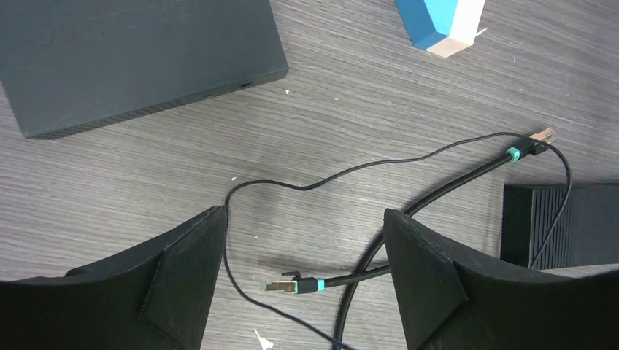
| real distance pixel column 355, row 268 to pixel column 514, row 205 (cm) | 14.1 |
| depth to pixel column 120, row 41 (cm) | 18.1 |
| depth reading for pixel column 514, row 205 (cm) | 25.5 |
